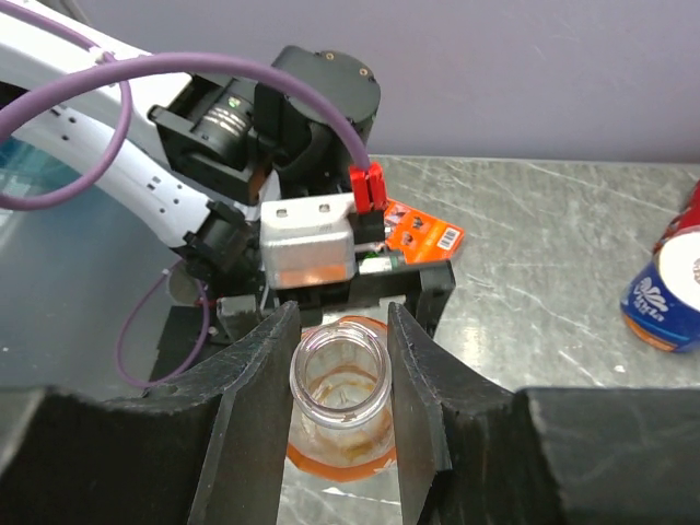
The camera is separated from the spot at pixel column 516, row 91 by 61.7 centimetres.
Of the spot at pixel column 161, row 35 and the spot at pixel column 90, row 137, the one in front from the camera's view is the spot at pixel column 90, row 137.
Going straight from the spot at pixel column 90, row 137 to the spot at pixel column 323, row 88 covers 26.2 centimetres.
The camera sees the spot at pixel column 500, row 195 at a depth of 65.8 centimetres.
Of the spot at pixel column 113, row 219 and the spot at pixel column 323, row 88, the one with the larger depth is the spot at pixel column 113, row 219.
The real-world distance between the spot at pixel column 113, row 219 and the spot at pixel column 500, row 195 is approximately 63.6 centimetres.
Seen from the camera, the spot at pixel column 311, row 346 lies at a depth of 14.2 centimetres.
